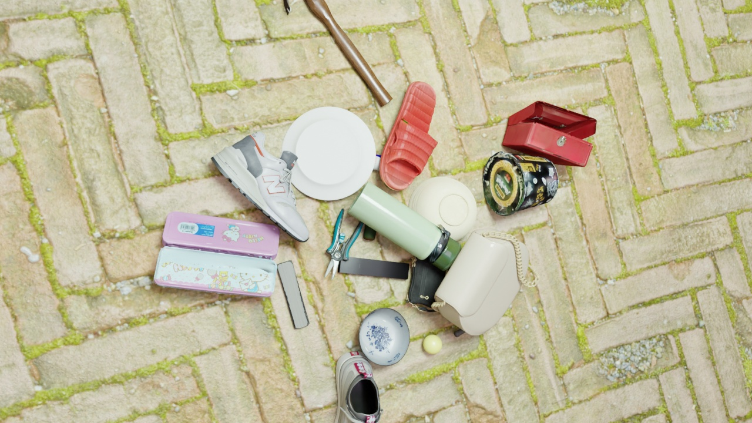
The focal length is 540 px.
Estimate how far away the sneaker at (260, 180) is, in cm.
103.6
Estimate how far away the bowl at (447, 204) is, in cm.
113.3
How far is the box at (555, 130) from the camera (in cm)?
117.3
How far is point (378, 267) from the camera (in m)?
1.112
